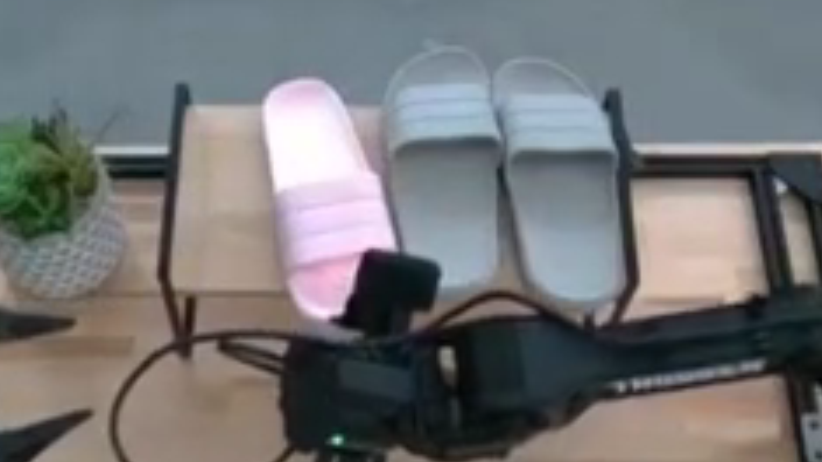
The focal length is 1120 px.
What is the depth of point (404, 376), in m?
0.709
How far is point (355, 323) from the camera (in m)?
0.838
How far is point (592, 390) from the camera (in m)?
0.679
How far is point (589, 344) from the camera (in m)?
0.684
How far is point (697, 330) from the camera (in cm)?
67.1
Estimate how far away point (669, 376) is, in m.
0.666
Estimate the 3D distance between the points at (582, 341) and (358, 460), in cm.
22.5
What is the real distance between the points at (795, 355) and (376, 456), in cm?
31.8
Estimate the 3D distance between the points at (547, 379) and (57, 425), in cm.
37.1
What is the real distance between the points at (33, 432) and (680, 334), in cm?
46.3
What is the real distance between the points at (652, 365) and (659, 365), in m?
0.004
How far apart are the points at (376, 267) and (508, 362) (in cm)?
16.2
